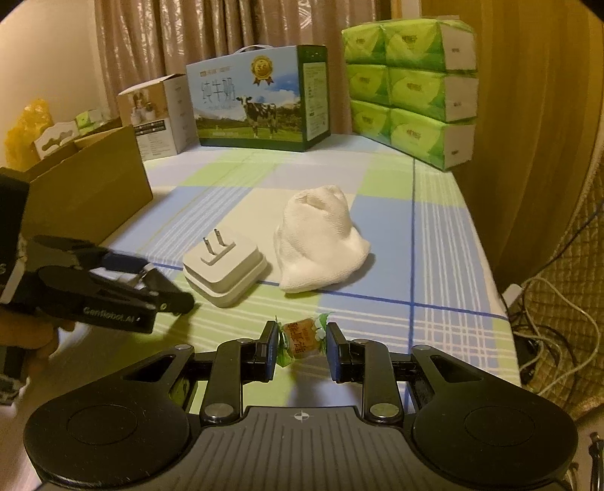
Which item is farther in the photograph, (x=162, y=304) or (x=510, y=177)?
(x=510, y=177)

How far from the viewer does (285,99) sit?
1.434 ft

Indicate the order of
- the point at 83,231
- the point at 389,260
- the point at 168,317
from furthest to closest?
the point at 83,231
the point at 389,260
the point at 168,317

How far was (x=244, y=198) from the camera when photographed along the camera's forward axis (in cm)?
37.6

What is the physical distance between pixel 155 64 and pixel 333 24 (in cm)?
101.9

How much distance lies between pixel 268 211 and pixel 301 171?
0.405 ft

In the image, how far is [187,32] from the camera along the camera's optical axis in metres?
1.089

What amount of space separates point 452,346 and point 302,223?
15.9 cm

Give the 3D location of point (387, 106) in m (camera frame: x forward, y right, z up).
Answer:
(0.450, 0.160, 0.288)

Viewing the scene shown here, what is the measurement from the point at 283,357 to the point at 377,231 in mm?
202

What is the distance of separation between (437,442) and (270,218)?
305mm

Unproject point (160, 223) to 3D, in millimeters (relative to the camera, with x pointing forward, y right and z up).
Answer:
(346, -189, 51)

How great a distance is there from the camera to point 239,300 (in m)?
0.237

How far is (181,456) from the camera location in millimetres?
41

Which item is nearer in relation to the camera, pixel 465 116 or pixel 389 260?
pixel 389 260

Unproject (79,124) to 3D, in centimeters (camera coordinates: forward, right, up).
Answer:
(106.5, -122.8, 76.1)

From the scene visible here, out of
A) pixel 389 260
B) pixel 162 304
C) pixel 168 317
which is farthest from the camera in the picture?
pixel 389 260

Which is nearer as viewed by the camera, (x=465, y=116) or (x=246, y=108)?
(x=465, y=116)

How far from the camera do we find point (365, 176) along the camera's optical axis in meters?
0.402

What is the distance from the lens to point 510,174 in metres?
0.506

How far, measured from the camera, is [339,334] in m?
0.118

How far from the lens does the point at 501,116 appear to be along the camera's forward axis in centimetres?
43.0

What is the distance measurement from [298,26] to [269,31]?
14.9 centimetres
